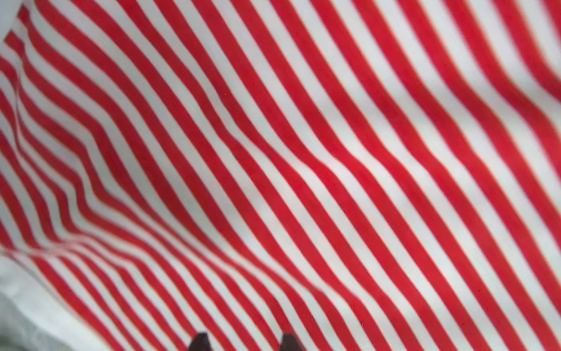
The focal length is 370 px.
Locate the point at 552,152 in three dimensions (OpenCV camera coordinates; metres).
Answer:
(0.075, -0.007, 0.111)

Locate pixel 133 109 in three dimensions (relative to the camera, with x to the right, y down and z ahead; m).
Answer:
(-0.051, -0.021, 0.121)

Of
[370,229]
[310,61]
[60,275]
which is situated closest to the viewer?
[310,61]

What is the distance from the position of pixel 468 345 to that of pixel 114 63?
153 mm

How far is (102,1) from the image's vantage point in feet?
0.35

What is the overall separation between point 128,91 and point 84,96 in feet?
0.05

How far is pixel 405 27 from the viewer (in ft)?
0.34

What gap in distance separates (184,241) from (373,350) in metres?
0.08

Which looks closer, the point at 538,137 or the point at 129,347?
the point at 538,137

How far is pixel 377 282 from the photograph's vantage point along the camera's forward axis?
0.14 m

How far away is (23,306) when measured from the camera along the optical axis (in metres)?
0.17

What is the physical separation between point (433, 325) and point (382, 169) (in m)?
0.06

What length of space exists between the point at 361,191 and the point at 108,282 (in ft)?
0.37

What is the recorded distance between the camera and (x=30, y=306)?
164 millimetres

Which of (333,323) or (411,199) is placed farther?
(333,323)

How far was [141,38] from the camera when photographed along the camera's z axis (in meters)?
0.11

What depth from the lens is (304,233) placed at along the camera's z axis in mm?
134

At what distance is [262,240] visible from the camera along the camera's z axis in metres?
0.14

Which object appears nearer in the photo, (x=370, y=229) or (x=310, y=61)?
(x=310, y=61)

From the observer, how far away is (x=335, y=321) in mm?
149

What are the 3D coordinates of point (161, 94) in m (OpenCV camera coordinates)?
(-0.040, -0.025, 0.118)

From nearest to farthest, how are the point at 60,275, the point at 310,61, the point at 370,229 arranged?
the point at 310,61
the point at 370,229
the point at 60,275

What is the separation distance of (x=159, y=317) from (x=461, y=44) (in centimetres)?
14.7
